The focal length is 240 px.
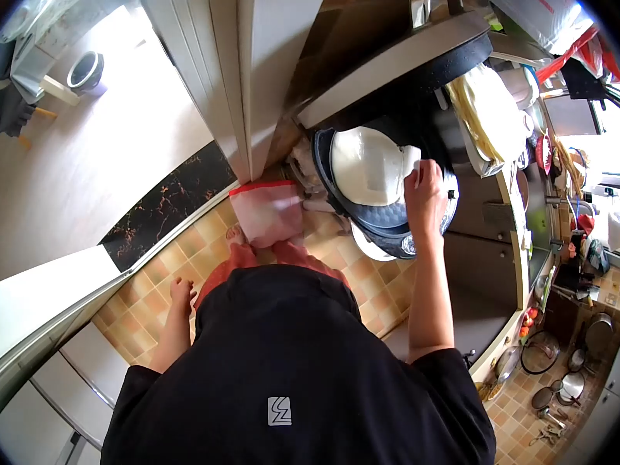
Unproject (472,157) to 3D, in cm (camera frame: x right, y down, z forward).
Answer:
(38.0, -17.6, 44.1)

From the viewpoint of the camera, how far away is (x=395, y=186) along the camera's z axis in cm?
51.5

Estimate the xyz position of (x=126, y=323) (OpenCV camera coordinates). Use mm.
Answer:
(-1168, 579, 1108)

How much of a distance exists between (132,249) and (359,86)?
4.607ft

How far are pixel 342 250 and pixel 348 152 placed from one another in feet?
3.221

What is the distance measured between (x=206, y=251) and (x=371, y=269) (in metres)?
1.021

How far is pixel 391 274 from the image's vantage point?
153.3 centimetres

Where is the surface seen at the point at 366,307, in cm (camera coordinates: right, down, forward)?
(37.7, 49.4, 150.4)

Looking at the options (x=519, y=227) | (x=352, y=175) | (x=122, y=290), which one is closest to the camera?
(x=352, y=175)

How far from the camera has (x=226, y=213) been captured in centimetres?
121.3

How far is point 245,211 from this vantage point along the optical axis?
3.803ft

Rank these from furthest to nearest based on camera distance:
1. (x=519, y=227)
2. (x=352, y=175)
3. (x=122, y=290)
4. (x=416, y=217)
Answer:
(x=122, y=290)
(x=519, y=227)
(x=352, y=175)
(x=416, y=217)

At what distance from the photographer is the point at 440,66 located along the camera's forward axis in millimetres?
145

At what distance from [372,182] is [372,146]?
0.079m

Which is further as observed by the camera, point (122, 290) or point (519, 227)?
point (122, 290)

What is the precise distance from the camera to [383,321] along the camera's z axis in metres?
1.600

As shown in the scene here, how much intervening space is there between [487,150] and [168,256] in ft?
4.684

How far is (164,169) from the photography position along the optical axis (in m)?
1.103

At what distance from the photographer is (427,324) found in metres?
0.345

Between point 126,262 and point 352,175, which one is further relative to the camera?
point 126,262

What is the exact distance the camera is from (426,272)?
0.359 metres

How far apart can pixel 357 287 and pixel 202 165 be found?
1206 mm
